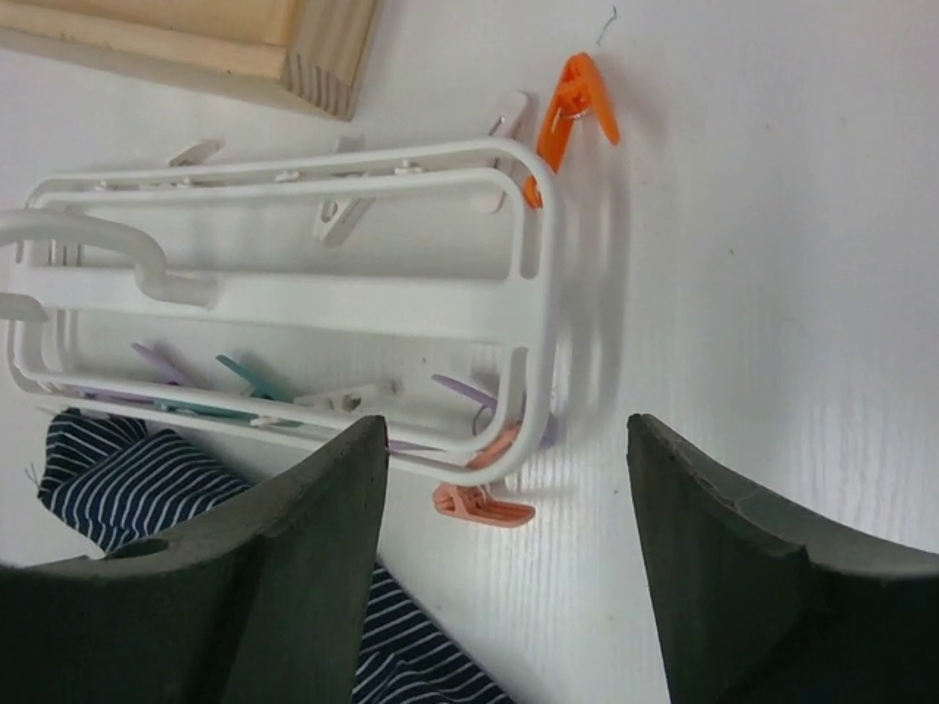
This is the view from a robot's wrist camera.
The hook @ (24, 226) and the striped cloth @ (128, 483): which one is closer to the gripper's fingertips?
the hook
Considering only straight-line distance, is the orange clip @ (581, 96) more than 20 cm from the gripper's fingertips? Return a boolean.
false
